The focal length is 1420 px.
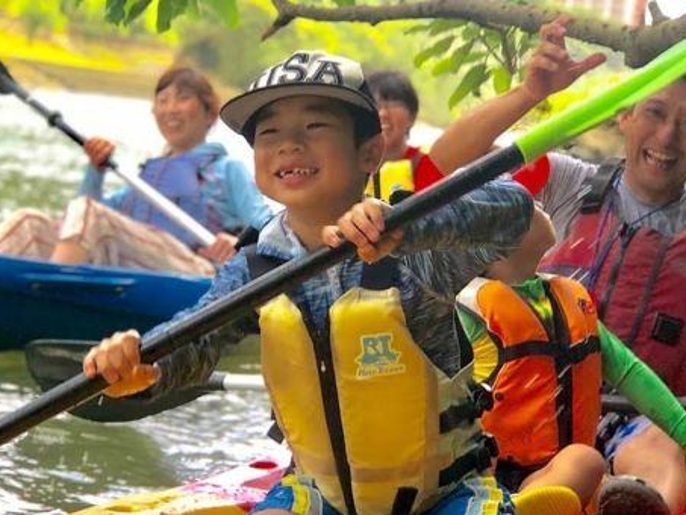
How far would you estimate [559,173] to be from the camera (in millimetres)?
3738

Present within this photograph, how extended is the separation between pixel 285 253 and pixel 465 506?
0.52 metres

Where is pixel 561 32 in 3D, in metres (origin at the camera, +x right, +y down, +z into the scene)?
(0.40, -0.41, 2.63)

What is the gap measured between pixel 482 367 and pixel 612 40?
73 cm

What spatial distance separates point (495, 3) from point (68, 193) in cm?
1269

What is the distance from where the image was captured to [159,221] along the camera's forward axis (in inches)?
243

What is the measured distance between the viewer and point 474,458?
2.44m

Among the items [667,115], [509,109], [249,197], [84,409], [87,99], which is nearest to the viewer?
[509,109]

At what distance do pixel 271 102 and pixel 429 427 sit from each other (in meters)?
0.60

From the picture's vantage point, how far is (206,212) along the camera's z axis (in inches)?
241

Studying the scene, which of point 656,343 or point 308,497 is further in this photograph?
point 656,343

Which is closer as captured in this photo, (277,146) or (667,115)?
(277,146)

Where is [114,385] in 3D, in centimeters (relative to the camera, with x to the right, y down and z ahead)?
(-38, 21, 233)

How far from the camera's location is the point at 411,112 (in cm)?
442

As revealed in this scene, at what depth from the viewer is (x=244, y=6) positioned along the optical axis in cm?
3606

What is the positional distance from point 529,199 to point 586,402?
749 mm

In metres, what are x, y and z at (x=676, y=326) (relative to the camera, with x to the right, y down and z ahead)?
(0.81, 0.17, 3.51)

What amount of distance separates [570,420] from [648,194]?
0.80m

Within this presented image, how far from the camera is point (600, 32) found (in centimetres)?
291

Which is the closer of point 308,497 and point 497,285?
point 308,497

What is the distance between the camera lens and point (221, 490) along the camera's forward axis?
115 inches

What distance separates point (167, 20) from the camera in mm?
3299

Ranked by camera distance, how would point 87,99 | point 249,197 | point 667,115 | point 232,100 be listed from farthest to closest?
1. point 87,99
2. point 249,197
3. point 667,115
4. point 232,100
